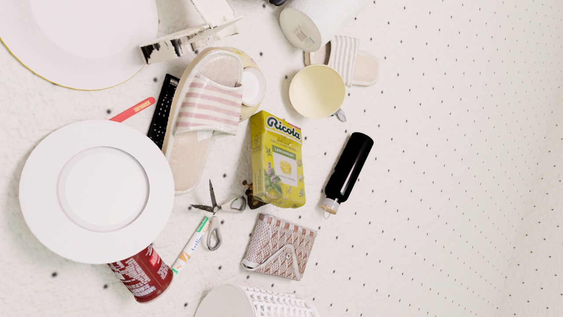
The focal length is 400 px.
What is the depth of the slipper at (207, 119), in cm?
66.8
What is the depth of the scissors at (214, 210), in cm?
75.6
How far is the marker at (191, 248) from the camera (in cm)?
73.8
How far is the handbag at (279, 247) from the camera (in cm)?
89.3
